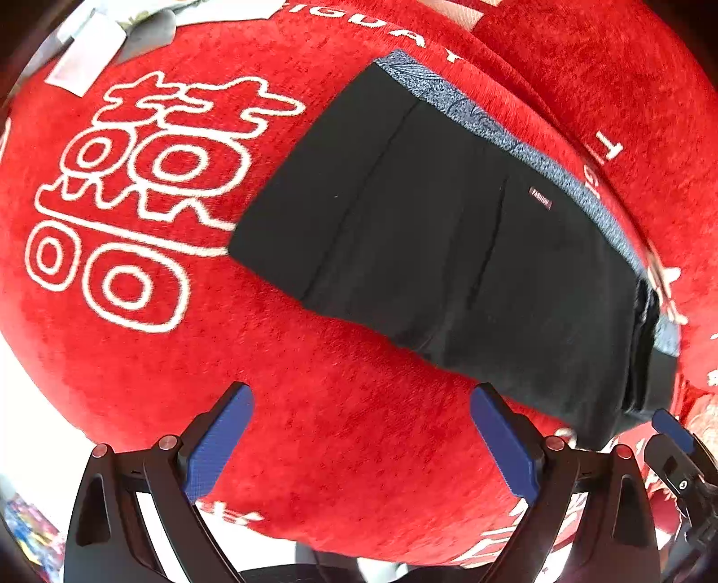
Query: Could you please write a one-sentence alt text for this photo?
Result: A folded black garment with a blue-grey patterned band lies on a plush red surface with white designs, with gripper jaws in the foreground.
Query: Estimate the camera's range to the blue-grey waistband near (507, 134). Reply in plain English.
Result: I'd say 16.0 cm.
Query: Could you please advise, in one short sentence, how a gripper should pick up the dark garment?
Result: Pinch a folded edge of the fabric gently and lift slowly so that it doesn't snag or pull the plush surface beneath it.
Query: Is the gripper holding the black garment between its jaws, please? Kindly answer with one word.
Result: No
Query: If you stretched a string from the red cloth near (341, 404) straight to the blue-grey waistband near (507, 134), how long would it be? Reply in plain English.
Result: Around 22.4 cm, point to point.
